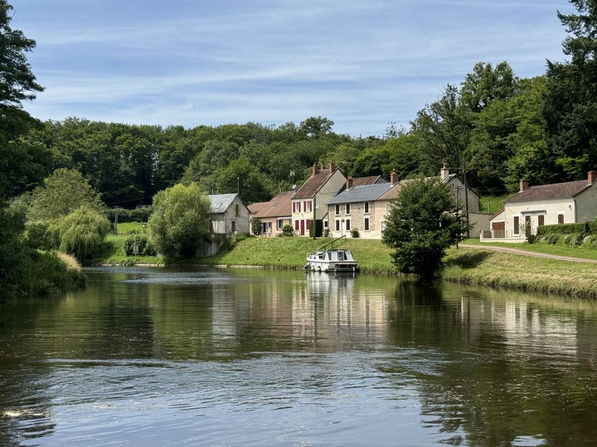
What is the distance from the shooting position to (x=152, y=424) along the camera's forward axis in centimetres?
1194

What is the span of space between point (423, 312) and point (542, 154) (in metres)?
54.0

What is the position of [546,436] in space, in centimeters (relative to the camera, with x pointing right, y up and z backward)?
(397, -343, -1118)

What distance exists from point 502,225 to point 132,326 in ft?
161

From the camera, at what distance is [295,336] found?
22.8m

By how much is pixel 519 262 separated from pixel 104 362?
3406cm

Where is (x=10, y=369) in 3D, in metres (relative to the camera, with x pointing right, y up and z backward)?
(-6.90, -3.49, -16.78)

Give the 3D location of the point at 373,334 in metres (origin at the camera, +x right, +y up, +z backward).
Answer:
(2.47, -3.68, -23.03)

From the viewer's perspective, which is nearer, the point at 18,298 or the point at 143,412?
the point at 143,412

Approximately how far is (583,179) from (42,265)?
54.2 metres

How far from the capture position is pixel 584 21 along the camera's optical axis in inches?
2053

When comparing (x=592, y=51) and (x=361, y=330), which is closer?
(x=361, y=330)

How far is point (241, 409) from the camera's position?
12999 millimetres

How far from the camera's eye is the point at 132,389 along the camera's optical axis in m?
14.7

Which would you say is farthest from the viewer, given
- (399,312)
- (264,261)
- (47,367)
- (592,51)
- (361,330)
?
(264,261)

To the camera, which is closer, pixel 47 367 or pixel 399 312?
pixel 47 367

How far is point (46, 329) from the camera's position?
2379 centimetres

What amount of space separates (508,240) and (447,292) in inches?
897

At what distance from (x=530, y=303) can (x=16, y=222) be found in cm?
2281

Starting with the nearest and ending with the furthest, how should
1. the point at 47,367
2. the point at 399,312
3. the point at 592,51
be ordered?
the point at 47,367 < the point at 399,312 < the point at 592,51

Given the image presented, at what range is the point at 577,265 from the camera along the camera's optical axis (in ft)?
132

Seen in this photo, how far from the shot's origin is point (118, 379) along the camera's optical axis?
1573 cm

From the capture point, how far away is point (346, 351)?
19.7m
